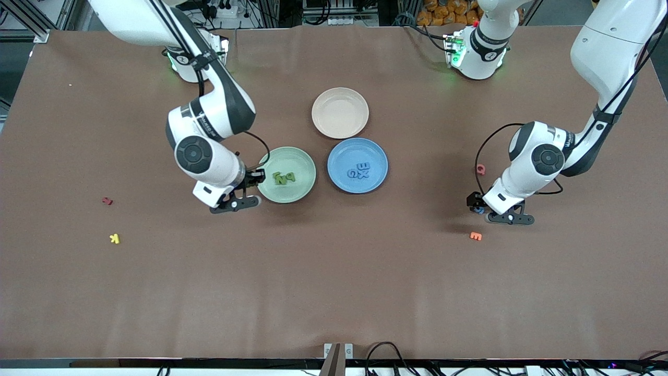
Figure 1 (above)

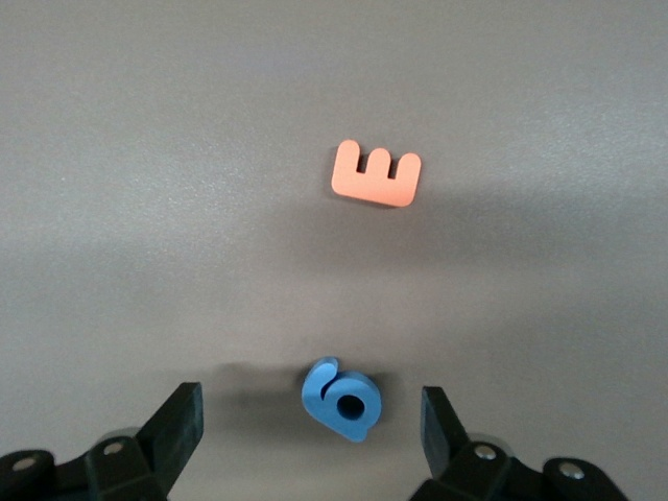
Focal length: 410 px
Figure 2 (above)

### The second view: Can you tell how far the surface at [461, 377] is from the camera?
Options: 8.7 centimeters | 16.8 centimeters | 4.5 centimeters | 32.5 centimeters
16.8 centimeters

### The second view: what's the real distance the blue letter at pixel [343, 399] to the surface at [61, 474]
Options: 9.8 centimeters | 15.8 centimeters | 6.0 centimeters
9.8 centimeters

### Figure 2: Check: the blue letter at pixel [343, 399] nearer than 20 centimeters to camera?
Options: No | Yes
Yes

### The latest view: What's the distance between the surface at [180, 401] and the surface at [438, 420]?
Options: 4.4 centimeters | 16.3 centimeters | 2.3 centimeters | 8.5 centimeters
8.5 centimeters

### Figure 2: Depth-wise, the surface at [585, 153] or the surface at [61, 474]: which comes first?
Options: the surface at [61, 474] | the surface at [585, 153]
the surface at [61, 474]

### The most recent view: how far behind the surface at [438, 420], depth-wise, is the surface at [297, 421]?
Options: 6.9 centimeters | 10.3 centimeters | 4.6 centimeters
4.6 centimeters

